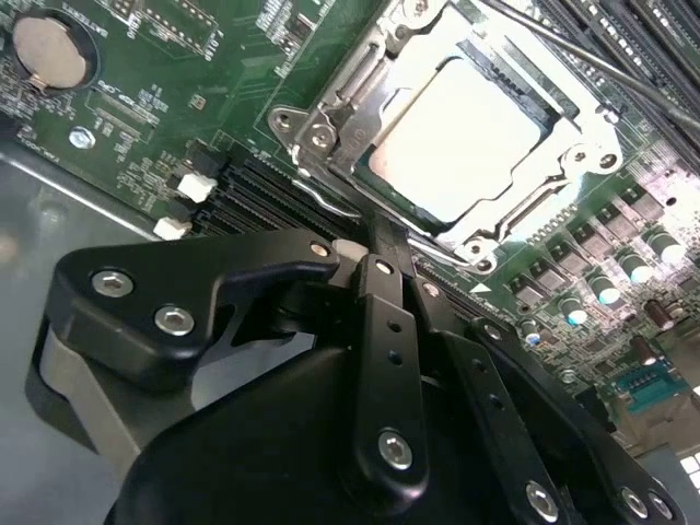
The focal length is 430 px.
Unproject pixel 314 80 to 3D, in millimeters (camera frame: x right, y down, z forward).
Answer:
(-11, -56, 135)

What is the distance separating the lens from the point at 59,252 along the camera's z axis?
0.17 meters

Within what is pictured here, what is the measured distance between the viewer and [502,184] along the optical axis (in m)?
0.15

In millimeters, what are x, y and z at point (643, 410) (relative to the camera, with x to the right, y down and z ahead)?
(142, 72, 206)

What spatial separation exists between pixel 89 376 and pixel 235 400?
24 mm

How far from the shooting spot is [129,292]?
0.07 metres

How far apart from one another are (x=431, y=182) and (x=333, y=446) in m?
0.10

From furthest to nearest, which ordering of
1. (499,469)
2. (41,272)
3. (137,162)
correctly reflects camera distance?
(41,272), (137,162), (499,469)

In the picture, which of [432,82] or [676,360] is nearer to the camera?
[432,82]

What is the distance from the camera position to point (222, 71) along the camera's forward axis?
134 mm

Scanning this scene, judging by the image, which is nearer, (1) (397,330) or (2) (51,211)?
(1) (397,330)

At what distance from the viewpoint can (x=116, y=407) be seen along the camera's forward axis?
65 millimetres

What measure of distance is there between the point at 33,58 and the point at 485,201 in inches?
5.87

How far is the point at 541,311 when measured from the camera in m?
0.19

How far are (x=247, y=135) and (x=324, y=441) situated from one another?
0.11 meters

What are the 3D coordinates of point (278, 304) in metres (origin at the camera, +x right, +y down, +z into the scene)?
(-0.017, 0.011, 0.106)

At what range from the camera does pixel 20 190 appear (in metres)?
0.15

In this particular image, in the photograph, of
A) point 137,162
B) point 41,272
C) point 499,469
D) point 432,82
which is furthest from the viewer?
point 41,272

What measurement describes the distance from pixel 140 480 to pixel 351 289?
0.07m

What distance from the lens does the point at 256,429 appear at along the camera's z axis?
64 millimetres

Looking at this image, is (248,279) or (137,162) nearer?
(248,279)

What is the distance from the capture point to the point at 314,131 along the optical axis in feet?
0.46

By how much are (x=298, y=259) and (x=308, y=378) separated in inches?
1.35
